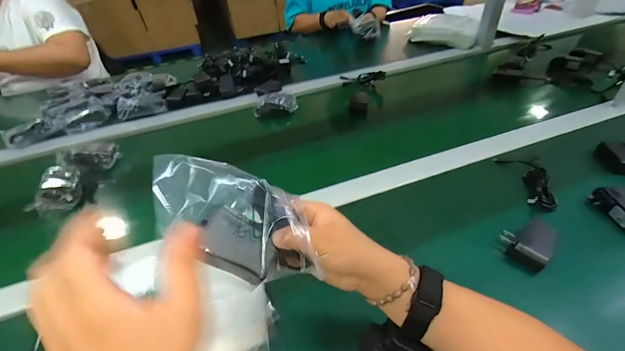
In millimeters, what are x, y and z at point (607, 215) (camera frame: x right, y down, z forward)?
(456, 61, 462)

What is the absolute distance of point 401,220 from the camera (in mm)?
656

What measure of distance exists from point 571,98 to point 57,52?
1569mm

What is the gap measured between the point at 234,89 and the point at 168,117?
0.20 metres

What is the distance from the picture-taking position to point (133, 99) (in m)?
0.82

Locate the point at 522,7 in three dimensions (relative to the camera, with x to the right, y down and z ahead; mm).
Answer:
(934, -748, 1327)

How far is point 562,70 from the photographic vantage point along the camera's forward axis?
816mm

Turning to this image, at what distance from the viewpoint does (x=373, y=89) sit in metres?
0.91

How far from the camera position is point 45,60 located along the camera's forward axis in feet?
3.17

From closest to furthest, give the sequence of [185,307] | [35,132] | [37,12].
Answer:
[185,307] < [35,132] < [37,12]

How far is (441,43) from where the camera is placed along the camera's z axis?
1.05 metres

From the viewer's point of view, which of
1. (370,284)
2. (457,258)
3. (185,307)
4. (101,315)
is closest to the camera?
(101,315)

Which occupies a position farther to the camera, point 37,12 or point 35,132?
point 37,12

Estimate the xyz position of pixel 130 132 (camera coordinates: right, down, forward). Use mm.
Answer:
(-477, -113, 784)

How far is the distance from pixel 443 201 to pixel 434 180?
0.04 metres

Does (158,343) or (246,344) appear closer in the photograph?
(158,343)

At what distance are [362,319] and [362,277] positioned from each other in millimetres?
113

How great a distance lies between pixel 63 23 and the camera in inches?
39.79

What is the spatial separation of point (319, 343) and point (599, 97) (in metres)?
0.91

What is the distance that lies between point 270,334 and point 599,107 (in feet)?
3.05

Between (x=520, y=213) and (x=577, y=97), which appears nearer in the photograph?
(x=520, y=213)

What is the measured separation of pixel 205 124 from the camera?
832mm

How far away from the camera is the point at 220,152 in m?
0.86
